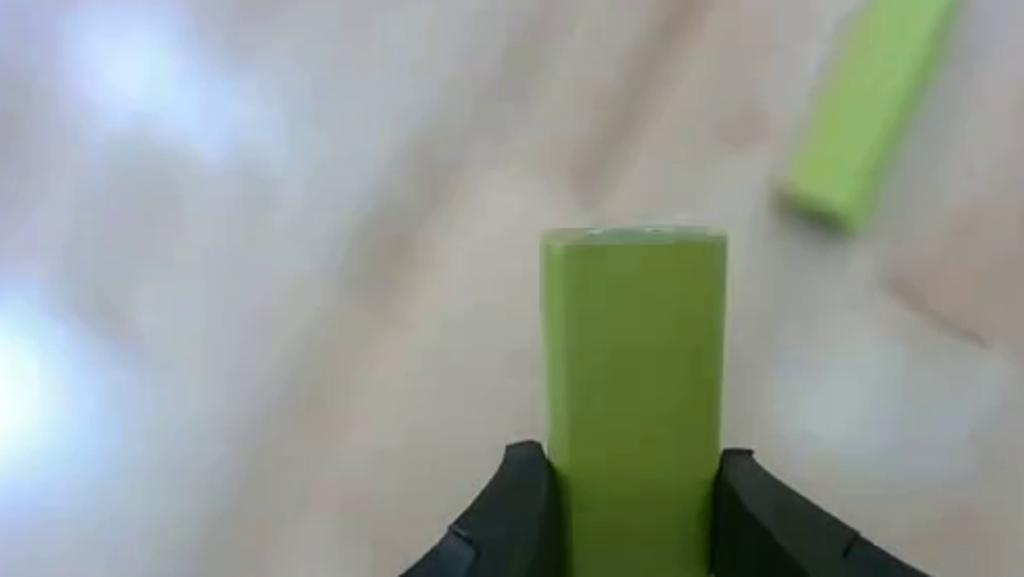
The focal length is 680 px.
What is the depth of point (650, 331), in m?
0.088
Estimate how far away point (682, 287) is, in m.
0.087
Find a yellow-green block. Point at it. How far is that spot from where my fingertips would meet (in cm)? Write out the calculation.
Where the fingertips would meet: at (641, 478), depth: about 11.0 cm
Yellow-green block: at (636, 281), depth: about 8.6 cm
Ahead = object depth - fingertip depth = 8.6 - 11.0 = -2.4 cm
Right of the fingertips: about -0.3 cm
Down from the fingertips: about -2.9 cm
Distance = sqrt(ahead^2 + right^2 + down^2) = sqrt((-2.4)^2 + (-0.3)^2 + (-2.9)^2) = 3.8 cm
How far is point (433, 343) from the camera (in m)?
0.225
